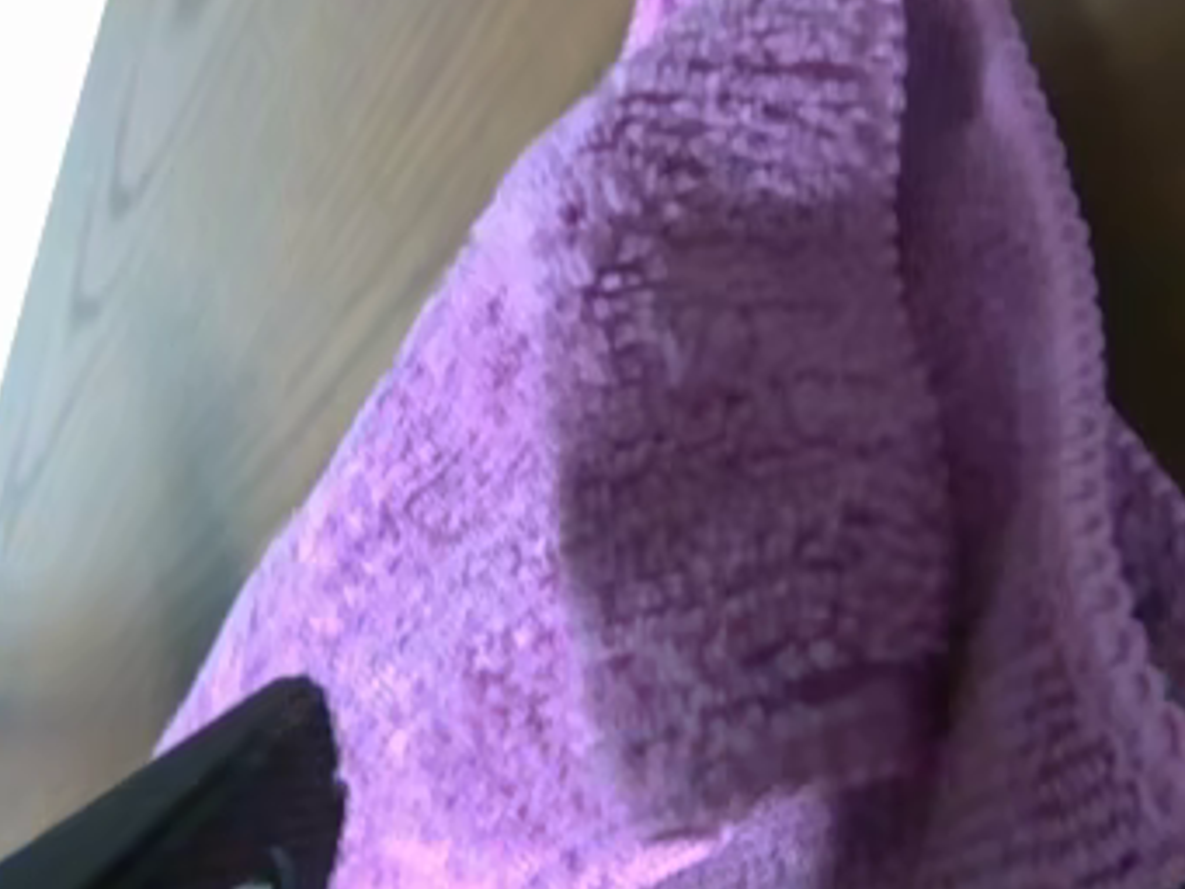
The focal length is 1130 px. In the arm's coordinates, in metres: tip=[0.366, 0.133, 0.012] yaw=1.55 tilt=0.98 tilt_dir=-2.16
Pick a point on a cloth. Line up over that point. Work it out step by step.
Cloth: at (762, 390)
Where the gripper would land: (941, 705)
Gap right in the image ≈ 0.009 m, after correcting for the viewing angle (in raw pixels, the point is left of the landing spot)
Gap up in the image ≈ 0.031 m
Image right, in the arm's axes = (cos(yaw), sin(yaw)) = (cos(1.55), sin(1.55)) = (0.021, 1.000)
Image up, in the arm's axes = (-sin(yaw), cos(yaw)) = (-1.000, 0.021)
Move = gap right × image right + gap up × image up = 0.009 × (0.021, 1.000) + 0.031 × (-1.000, 0.021) = (-0.031, 0.010) m
New position = tip + move = (0.366, 0.133) + (-0.031, 0.010) = (0.335, 0.143) m
Distance to move = √((-0.031)² + 0.010²) = 0.033 m
Already lined up (within 0.02 m)? 0.033 ≥ 0.02, so no
